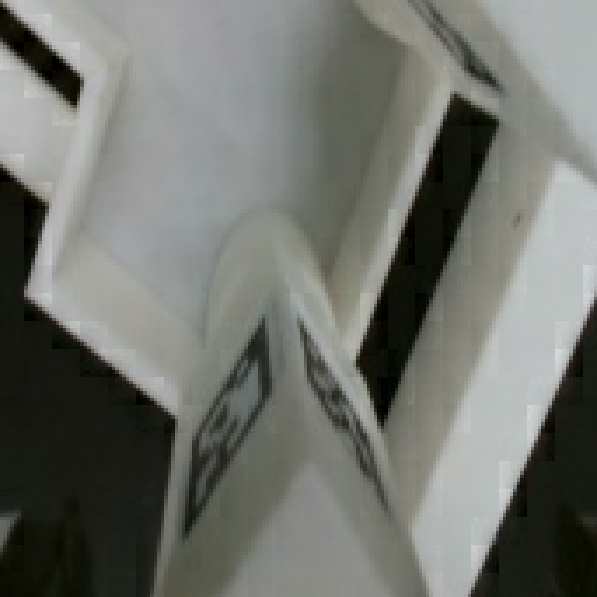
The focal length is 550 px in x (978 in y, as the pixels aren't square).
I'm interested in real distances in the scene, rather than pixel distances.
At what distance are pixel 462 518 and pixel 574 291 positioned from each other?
1.64 inches

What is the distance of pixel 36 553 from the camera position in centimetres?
7.3

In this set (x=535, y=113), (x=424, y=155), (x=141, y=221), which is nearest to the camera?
(x=535, y=113)

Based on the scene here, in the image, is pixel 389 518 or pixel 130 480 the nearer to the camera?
pixel 389 518

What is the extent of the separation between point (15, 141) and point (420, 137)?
3.61 inches

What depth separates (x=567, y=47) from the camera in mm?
61

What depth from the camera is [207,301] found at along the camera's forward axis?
0.152m

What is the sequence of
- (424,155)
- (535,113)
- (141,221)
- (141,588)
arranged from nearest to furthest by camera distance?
(535,113)
(424,155)
(141,221)
(141,588)

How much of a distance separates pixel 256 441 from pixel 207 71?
0.257 feet

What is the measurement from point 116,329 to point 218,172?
0.121 feet

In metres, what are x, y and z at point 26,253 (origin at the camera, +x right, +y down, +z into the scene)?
(-0.073, -0.007, 0.147)

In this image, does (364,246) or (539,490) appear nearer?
(364,246)

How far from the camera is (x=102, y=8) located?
13.6 cm

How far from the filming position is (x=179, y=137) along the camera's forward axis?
5.67 inches

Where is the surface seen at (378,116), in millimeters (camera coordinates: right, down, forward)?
(22, -28, 149)

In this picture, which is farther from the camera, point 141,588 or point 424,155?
point 141,588

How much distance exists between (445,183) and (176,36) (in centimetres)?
7.8

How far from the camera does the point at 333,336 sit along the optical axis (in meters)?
0.123

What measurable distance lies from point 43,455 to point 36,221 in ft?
0.129

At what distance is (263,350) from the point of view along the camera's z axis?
0.314 feet

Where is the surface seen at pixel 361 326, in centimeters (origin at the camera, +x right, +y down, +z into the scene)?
(1.5, 0.4, 13.2)

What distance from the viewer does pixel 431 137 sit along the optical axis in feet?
0.407

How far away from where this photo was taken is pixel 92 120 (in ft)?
0.381
